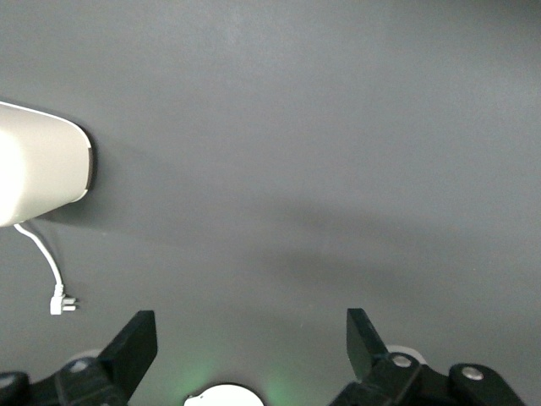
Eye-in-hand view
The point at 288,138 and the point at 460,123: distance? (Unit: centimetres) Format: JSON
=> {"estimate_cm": 26.2}
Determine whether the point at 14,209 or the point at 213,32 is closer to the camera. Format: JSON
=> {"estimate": "point at 14,209"}
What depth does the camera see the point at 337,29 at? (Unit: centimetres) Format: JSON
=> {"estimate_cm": 46.6}
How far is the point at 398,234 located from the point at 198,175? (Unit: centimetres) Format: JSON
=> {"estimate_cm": 34.8}
